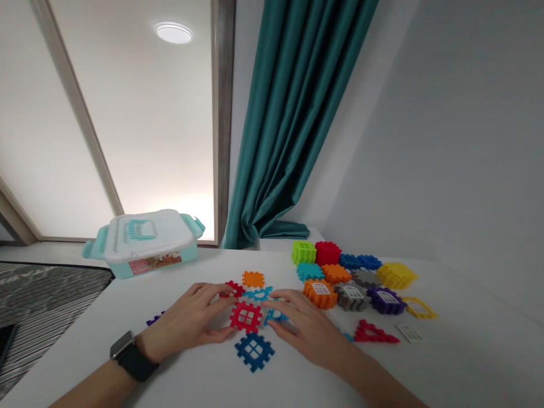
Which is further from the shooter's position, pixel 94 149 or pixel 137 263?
pixel 94 149

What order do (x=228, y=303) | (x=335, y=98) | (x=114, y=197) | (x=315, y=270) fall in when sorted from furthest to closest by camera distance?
(x=114, y=197) > (x=335, y=98) > (x=315, y=270) > (x=228, y=303)

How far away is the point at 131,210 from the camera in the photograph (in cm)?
115.9

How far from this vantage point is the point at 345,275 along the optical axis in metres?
0.47

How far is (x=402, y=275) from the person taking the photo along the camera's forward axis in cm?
49.6

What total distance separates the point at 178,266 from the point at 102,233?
8.73 inches

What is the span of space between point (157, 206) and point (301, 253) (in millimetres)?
1209

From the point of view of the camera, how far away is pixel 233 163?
984 mm

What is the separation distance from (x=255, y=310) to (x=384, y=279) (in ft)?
1.18

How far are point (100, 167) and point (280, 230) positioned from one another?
4.306 feet

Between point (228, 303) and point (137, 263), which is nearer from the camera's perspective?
point (228, 303)

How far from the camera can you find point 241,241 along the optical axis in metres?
1.22

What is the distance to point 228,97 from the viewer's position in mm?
790

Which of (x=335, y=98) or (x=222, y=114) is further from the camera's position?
(x=222, y=114)

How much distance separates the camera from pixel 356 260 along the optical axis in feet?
1.85

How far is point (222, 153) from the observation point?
3.077ft

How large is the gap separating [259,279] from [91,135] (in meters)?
1.31

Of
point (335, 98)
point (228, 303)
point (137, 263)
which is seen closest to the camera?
point (228, 303)

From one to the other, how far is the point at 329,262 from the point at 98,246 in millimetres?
566

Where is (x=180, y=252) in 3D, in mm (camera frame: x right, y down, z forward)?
(-243, 173, 431)

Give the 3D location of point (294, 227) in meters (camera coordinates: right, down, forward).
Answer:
(0.137, 0.211, 1.253)

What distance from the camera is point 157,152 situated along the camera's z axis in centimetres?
102.7

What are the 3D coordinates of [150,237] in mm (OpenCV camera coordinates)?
(-286, 106, 370)
